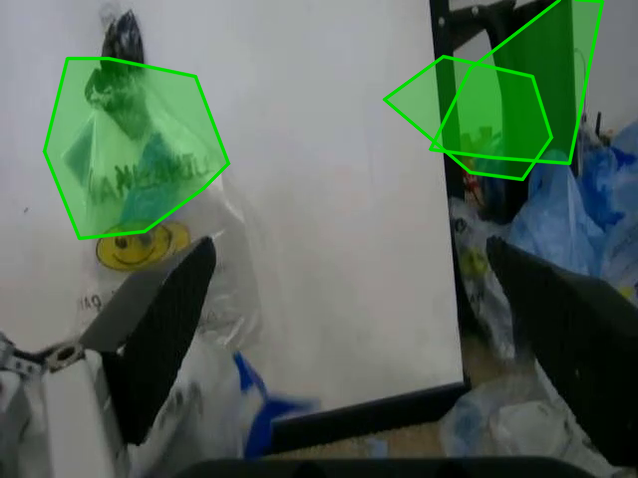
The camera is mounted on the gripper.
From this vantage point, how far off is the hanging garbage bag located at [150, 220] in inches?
20.8
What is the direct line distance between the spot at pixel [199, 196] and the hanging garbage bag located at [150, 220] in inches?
3.4
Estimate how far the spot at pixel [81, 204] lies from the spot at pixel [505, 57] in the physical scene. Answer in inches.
35.4
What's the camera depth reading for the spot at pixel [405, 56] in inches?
20.2
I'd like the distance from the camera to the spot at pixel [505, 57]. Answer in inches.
28.5
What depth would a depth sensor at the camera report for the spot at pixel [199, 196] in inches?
21.1
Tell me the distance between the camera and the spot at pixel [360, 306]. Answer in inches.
22.4
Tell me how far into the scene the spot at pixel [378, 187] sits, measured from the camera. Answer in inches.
21.3
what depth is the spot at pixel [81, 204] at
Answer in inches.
22.3
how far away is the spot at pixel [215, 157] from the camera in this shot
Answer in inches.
21.2
